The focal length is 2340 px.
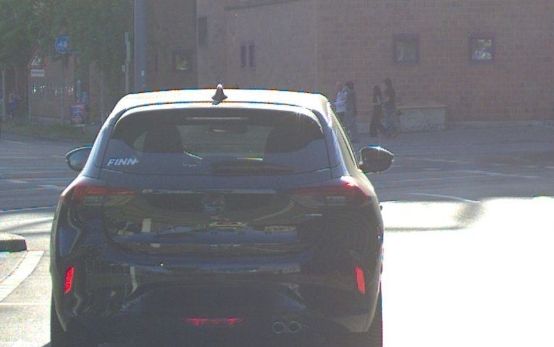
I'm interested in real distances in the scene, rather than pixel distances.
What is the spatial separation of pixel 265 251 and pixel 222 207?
0.38m

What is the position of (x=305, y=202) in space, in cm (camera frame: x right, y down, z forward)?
(14, 14, 1135)

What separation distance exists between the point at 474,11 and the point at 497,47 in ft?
6.41

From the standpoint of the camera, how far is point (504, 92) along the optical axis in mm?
74505

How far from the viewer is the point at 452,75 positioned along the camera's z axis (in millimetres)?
74548

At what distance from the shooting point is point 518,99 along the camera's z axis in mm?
74518

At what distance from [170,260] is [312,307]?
2.36 ft

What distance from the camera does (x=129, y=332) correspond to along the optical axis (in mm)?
11368

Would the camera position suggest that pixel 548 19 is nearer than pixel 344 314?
No

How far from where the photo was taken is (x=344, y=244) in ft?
37.3

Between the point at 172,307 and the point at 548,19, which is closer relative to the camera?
the point at 172,307

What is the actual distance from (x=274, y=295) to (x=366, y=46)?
2503 inches

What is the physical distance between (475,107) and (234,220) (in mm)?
63610

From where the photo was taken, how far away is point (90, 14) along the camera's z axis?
79.3 m

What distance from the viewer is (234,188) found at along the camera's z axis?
11300mm

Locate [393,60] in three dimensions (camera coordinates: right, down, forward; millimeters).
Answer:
(3711, -3580, 74595)

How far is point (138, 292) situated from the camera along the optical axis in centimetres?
1128

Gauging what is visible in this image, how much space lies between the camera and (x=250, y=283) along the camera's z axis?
11175mm

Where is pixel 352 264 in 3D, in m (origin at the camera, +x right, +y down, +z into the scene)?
(0.36, 0.43, 11.21)

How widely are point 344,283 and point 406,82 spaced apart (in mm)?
63544
